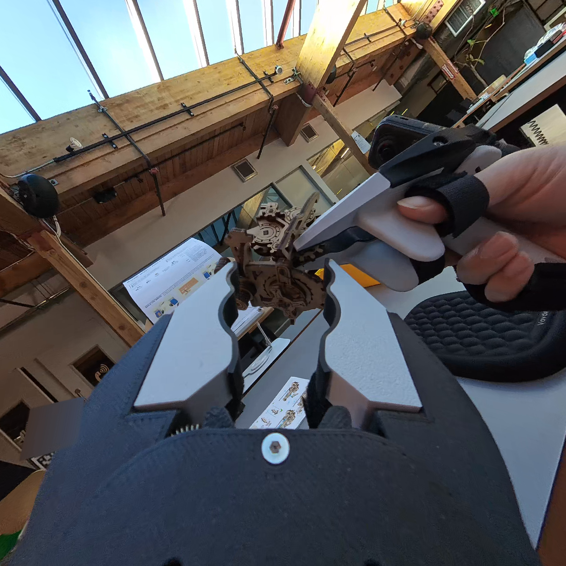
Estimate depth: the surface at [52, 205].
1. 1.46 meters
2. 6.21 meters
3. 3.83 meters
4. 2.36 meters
4.

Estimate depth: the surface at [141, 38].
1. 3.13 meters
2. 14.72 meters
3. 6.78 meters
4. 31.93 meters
1.

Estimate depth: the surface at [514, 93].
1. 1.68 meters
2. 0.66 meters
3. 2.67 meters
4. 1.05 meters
1.

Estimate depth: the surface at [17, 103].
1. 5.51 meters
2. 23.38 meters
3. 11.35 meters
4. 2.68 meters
4.

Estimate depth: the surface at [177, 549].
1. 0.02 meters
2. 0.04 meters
2.

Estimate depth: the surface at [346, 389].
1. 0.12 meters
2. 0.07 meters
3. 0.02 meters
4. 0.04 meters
2.

